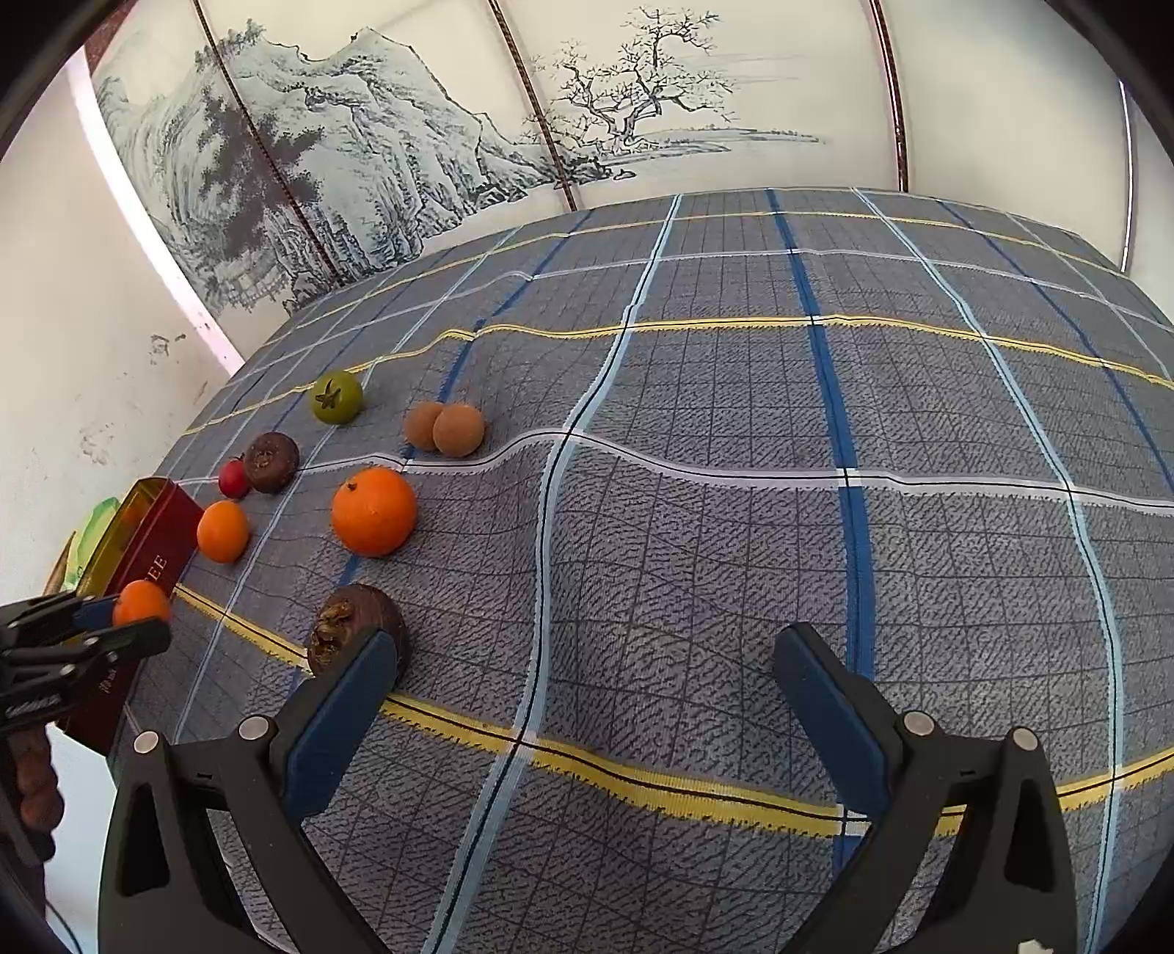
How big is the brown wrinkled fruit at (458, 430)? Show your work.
Real size ≈ 2.5 cm
Edges: (456, 457), (461, 403)
Size in pixels = √((461 − 456)² + (457 − 403)²) = 54 px
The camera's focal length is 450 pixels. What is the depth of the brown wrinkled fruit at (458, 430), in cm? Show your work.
Distance = focal length × real size ÷ size in pixels = 450 × 2.5 ÷ 54 = 20.8 cm
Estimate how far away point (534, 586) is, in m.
0.144
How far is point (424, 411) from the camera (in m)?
0.208
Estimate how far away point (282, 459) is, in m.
0.246
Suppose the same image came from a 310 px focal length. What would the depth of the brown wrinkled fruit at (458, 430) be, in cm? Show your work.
Distance = focal length × real size ÷ size in pixels = 310 × 2.5 ÷ 54 = 14.4 cm
